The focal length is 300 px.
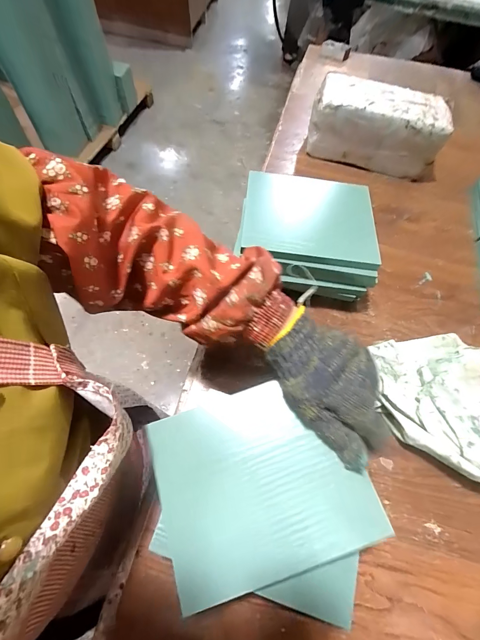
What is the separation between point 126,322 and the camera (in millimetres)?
1306

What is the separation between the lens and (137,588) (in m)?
0.28

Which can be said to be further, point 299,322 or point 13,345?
point 299,322

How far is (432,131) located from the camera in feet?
1.54

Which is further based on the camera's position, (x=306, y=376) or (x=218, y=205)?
(x=218, y=205)

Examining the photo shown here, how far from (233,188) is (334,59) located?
36.51 inches

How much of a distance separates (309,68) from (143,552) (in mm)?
931

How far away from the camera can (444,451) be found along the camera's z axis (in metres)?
0.31

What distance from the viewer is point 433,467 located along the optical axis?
34.0 centimetres

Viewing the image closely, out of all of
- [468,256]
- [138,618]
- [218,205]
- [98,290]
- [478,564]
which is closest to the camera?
[98,290]

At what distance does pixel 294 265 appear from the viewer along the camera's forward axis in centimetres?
36.7

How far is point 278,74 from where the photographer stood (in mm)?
1807

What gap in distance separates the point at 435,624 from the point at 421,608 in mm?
16

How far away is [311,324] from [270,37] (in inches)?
88.89

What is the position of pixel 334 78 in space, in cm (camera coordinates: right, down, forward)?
(15.8, -40.2, 49.6)

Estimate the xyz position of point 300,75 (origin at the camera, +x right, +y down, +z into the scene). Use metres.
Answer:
(0.135, -0.543, 0.663)

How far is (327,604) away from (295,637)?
0.213 ft

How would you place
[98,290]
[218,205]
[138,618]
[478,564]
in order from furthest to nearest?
1. [218,205]
2. [478,564]
3. [138,618]
4. [98,290]

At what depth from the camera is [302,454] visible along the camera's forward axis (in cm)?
26.3

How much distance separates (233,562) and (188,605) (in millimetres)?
44

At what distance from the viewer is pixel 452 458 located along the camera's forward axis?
0.31 meters

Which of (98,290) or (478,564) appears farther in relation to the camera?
(478,564)

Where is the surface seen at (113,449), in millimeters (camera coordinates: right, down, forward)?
(-87, 89, 204)
